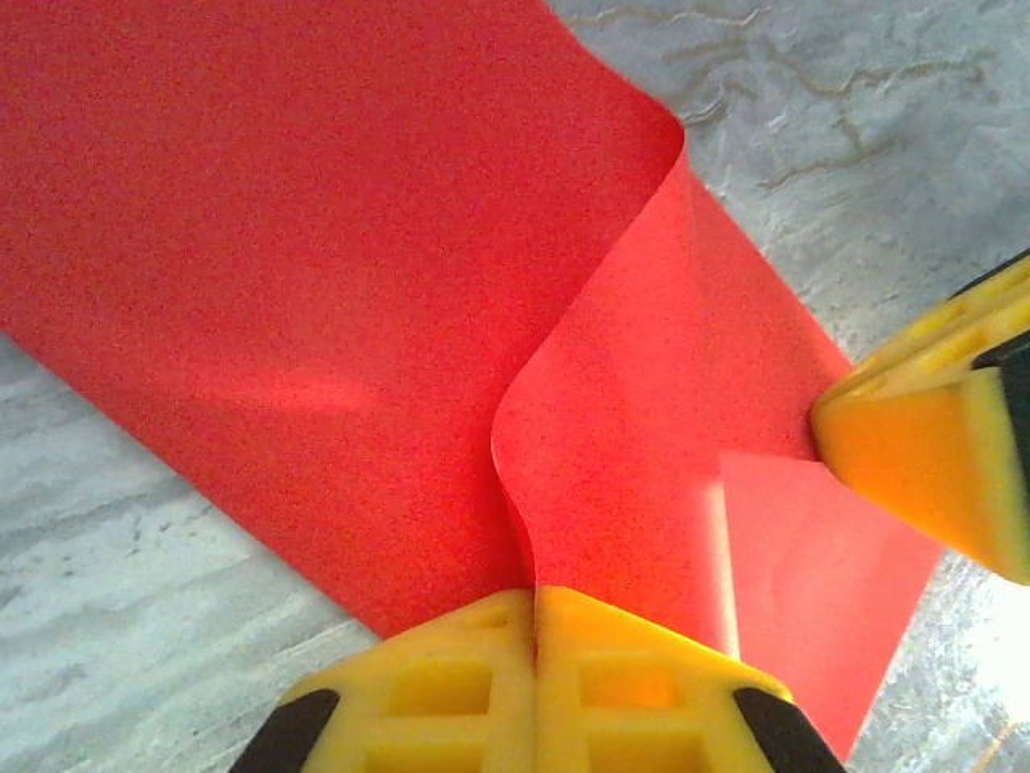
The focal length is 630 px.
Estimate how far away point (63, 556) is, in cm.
7.9
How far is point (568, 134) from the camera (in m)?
0.107
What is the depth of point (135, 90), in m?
0.084
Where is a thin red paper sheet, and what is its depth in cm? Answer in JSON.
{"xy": [301, 232], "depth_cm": 9.1}
